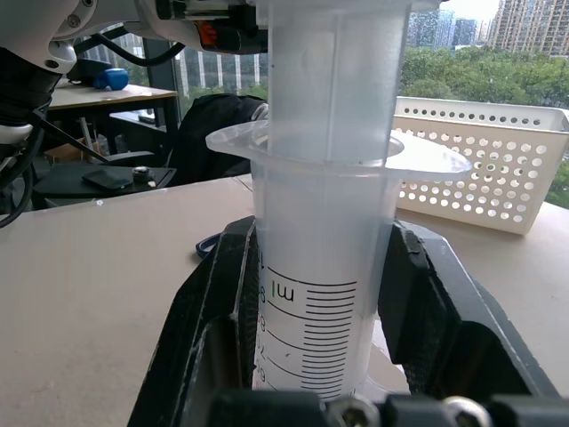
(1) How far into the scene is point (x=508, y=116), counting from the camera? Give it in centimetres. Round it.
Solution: roughly 49 cm
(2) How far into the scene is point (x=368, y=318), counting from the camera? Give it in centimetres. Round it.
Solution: roughly 9 cm
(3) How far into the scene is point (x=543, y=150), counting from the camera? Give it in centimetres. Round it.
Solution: roughly 39 cm
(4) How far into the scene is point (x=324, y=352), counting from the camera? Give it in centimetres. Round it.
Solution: roughly 9 cm
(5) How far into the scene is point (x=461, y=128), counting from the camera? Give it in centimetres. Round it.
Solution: roughly 41 cm
